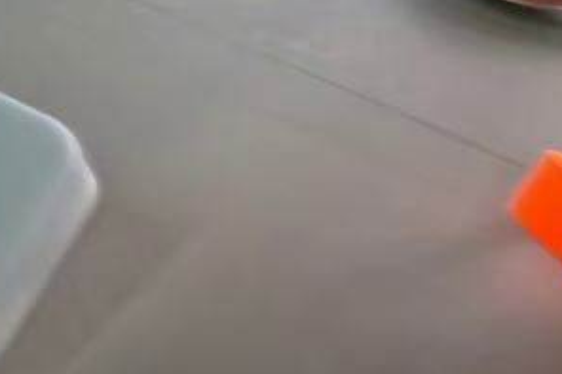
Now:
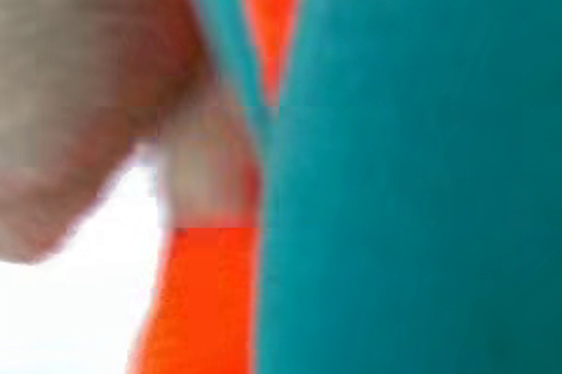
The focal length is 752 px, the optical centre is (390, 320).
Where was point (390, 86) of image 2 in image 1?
out of view
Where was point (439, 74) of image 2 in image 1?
out of view
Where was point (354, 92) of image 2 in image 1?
out of view
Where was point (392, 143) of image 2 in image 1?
out of view
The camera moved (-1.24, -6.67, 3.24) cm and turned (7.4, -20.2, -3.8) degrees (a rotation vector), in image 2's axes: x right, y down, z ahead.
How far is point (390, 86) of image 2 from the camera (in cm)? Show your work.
Match in image 1: out of view, so can't triangulate
Depth by eye: about 5.9 cm
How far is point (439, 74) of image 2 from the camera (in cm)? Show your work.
Match in image 1: out of view, so can't triangulate
Depth by eye: about 5.9 cm
